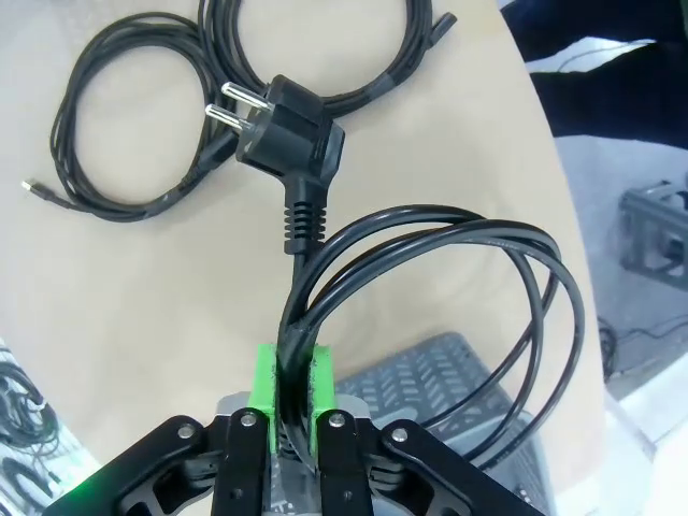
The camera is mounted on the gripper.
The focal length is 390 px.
Input: Depth check: is the point at (x=110, y=425) in front of the point at (x=643, y=238) from the camera's point of view?
A. No B. Yes
Output: B. Yes
Input: How far is the point at (x=405, y=127) from me, looking through this camera?
A. 0.51 m B. 0.15 m C. 0.28 m
Output: C. 0.28 m
Input: Which object lies further away from the lens, the point at (x=123, y=162) or the point at (x=295, y=352)?
A. the point at (x=295, y=352) B. the point at (x=123, y=162)
Output: B. the point at (x=123, y=162)
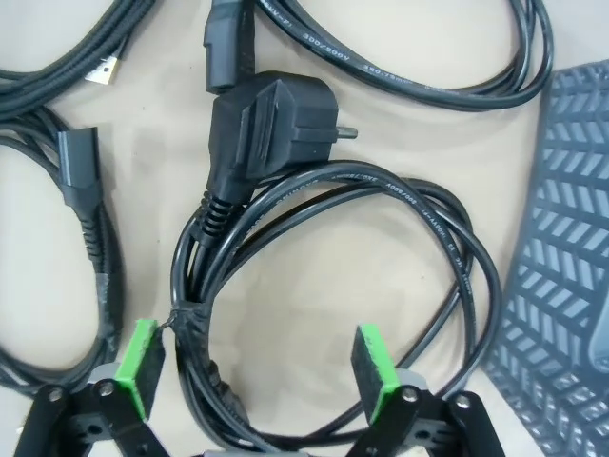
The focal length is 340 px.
Input: Depth check: is the point at (x=530, y=212) in front of the point at (x=586, y=124) from the camera's point of view?
A. Yes B. No
Output: B. No
Input: How far is the point at (x=107, y=316) from me, looking through this camera?
A. 0.14 m B. 0.09 m
Output: A. 0.14 m
Input: Which object lies further away from the lens, the point at (x=587, y=229) or the point at (x=482, y=206)?
A. the point at (x=482, y=206) B. the point at (x=587, y=229)
Output: A. the point at (x=482, y=206)
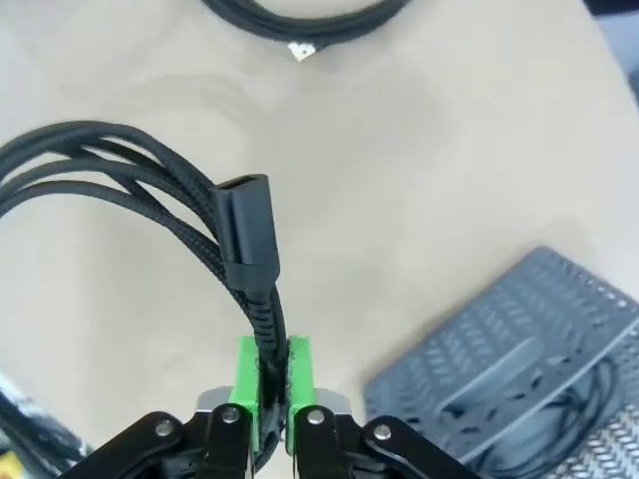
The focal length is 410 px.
Input: Depth check: is the point at (x=297, y=118) in front of the point at (x=246, y=264) from the camera's point of view?
A. Yes B. No
Output: B. No
Input: How far is the point at (x=466, y=16) from me, looking through this camera?
A. 0.23 m B. 0.11 m C. 0.05 m D. 0.50 m
Output: A. 0.23 m
Input: Which object lies further away from the lens, the point at (x=7, y=364) or the point at (x=26, y=99)?
A. the point at (x=26, y=99) B. the point at (x=7, y=364)
Output: B. the point at (x=7, y=364)
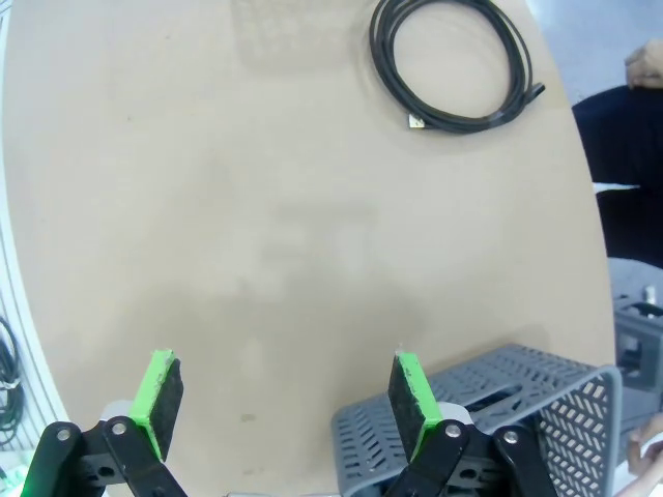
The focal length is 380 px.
Input: Depth check: is the point at (x=575, y=282) in front of the point at (x=51, y=480) from the camera's point of view?
A. No B. Yes
Output: A. No
Input: How far is the point at (x=376, y=165) from me, looking through this camera?
A. 1.81 m B. 0.56 m C. 1.01 m D. 0.31 m
Output: D. 0.31 m
